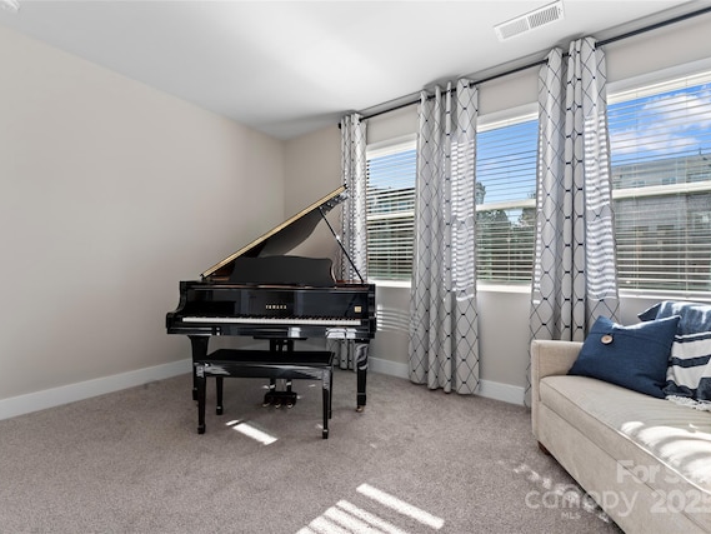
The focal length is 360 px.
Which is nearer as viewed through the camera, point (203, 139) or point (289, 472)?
point (289, 472)

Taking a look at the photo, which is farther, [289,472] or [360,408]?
[360,408]

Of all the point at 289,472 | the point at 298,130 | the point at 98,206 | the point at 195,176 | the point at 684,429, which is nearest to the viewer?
the point at 684,429

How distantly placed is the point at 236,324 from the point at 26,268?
155 cm

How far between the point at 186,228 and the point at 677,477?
359 centimetres

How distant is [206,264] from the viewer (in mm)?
3564

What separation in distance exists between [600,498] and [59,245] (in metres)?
3.51

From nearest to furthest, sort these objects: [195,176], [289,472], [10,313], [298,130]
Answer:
[289,472], [10,313], [195,176], [298,130]

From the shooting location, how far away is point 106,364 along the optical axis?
286 cm

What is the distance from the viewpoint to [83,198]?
2.69 meters

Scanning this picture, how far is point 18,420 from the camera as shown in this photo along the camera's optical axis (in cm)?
228

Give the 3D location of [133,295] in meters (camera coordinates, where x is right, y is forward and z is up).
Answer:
(-1.90, 3.01, -0.25)

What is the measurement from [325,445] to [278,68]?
8.94 feet

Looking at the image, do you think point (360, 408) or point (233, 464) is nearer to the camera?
point (233, 464)

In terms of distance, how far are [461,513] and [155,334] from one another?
2.81 meters

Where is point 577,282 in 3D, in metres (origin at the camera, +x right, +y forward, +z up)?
(1.50, 2.46, -0.10)

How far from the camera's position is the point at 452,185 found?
3.02m

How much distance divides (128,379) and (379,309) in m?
2.31

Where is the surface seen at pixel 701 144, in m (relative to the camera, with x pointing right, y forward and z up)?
(2.11, 2.25, 0.75)

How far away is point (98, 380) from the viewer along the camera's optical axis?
2.78m

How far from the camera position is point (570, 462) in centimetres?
169

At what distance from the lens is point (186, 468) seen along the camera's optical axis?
179cm

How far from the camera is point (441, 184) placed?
10.1 feet
